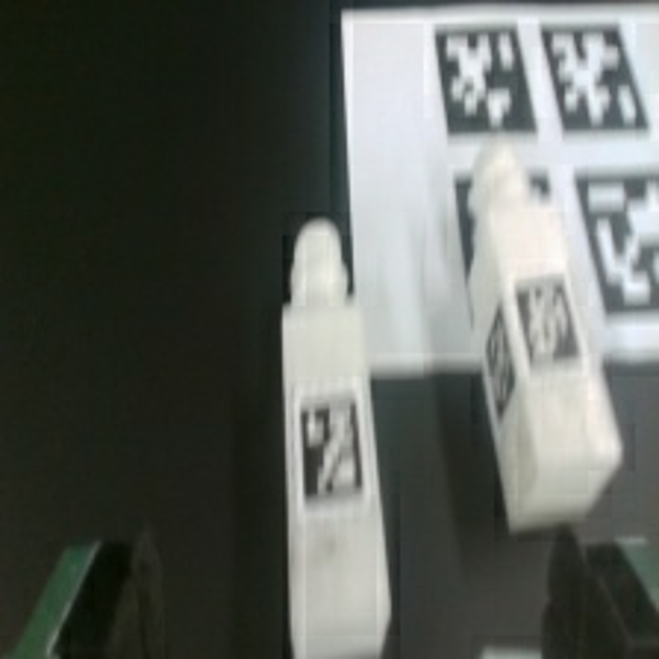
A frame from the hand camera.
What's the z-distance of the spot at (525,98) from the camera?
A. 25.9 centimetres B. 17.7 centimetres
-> A.
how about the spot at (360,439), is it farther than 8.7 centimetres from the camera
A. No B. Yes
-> B.
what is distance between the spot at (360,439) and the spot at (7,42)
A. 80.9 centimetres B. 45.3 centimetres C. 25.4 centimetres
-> C.
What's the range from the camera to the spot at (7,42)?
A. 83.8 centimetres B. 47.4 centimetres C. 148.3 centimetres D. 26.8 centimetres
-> D.
